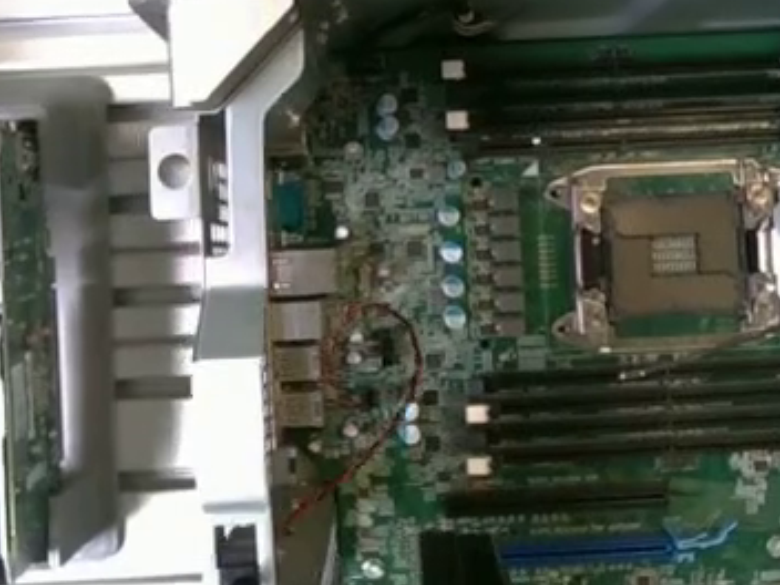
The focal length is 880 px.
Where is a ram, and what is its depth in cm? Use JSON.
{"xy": [18, 326], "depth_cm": 30.8}
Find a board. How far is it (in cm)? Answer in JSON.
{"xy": [388, 242], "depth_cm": 36.1}
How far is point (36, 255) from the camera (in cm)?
32.9
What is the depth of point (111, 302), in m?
0.381
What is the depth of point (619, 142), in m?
0.361
